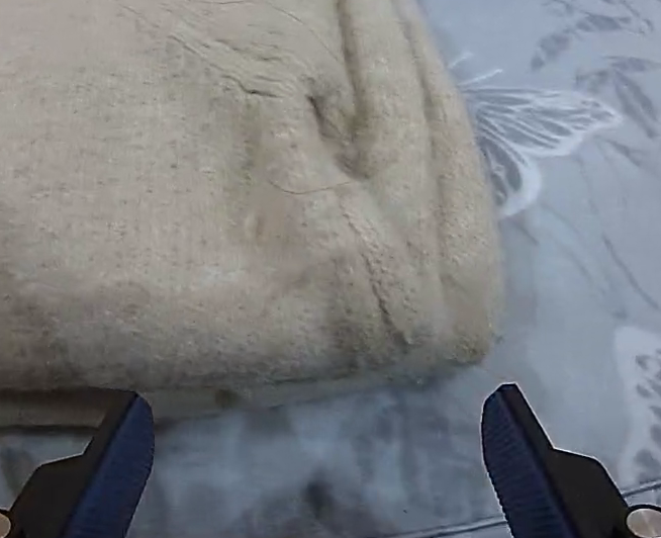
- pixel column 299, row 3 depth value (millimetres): 169
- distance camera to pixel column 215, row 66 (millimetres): 158
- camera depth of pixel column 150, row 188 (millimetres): 141
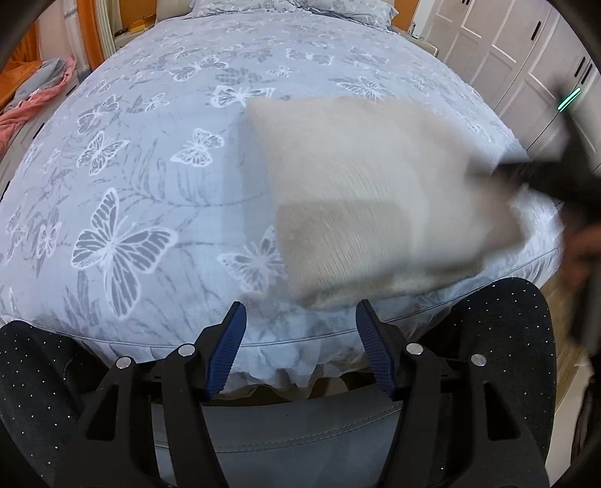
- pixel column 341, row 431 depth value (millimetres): 144
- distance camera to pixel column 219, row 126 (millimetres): 289
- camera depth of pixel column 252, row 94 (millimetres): 335
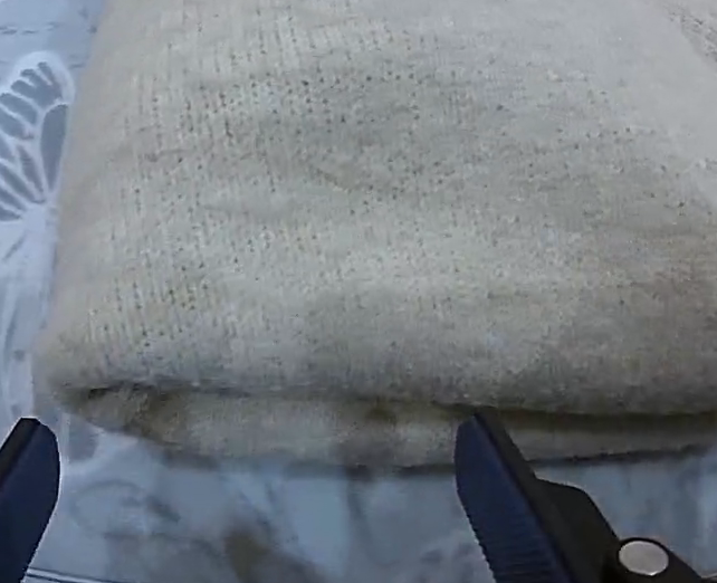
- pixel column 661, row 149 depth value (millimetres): 138
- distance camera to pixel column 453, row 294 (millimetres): 134
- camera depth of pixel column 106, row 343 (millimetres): 122
